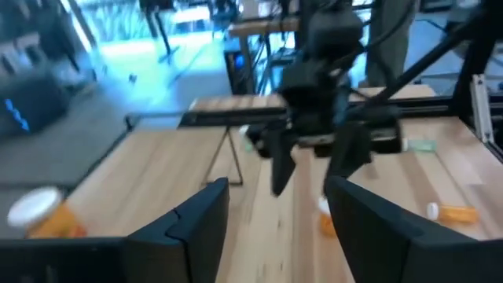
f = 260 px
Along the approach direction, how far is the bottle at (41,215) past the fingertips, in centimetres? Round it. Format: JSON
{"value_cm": 12}
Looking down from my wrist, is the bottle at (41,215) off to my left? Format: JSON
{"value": true}
